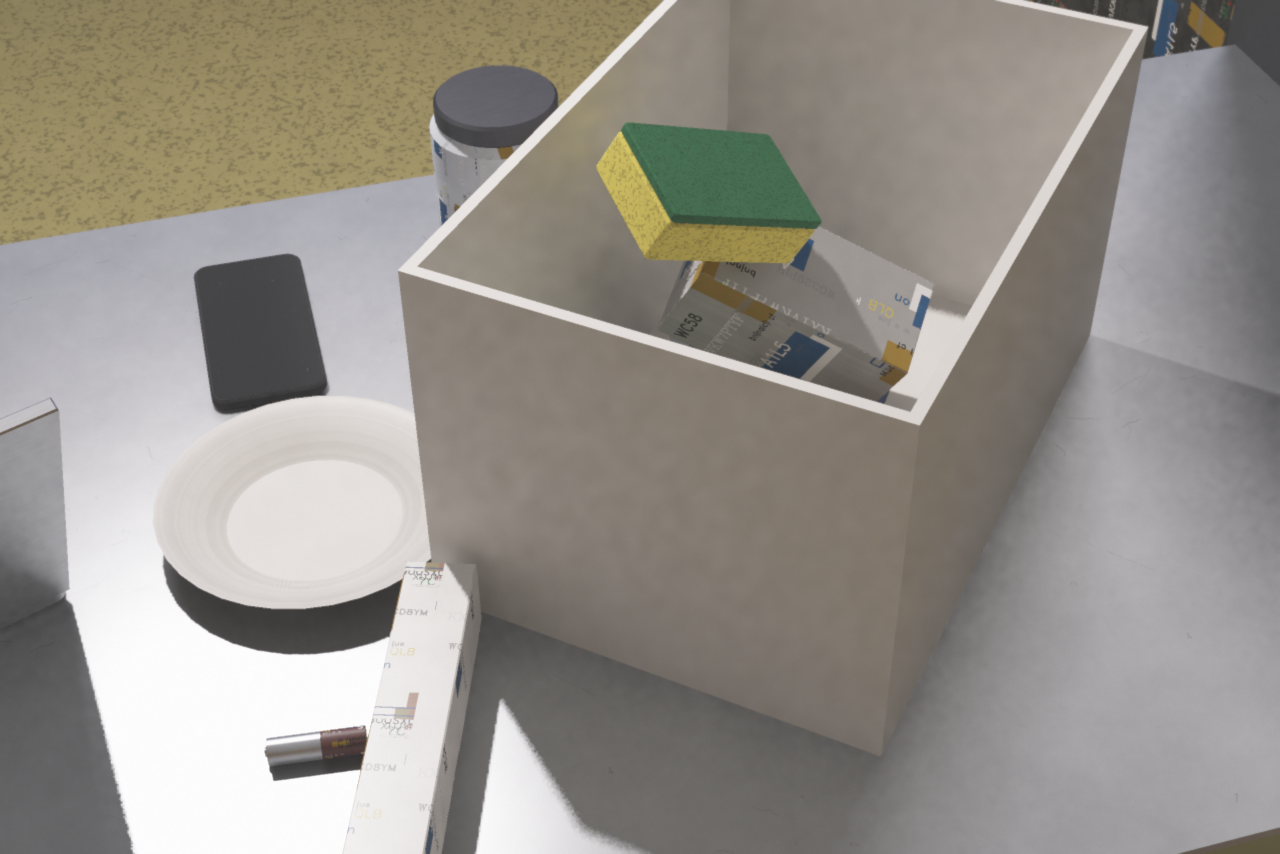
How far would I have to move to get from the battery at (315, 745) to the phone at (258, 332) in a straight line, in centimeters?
35.0 cm

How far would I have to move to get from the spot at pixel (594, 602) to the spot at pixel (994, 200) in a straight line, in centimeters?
38.7 cm

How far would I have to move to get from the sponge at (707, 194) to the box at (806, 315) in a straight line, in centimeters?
10.4 cm

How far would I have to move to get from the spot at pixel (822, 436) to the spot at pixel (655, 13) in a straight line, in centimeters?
35.0 cm

